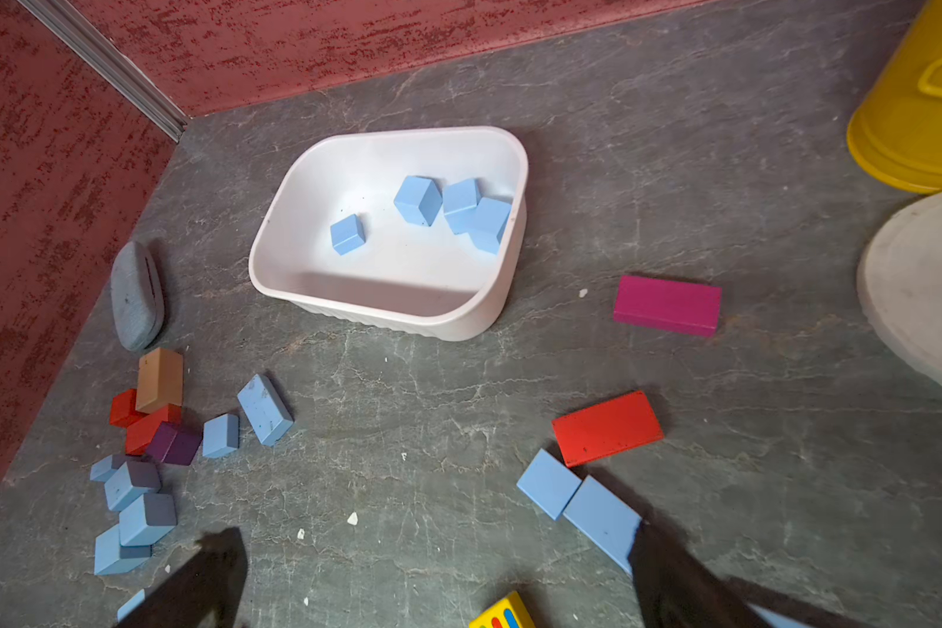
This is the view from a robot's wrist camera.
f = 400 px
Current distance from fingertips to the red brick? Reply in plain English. The red brick sits 19.1 cm from the gripper's fingertips.
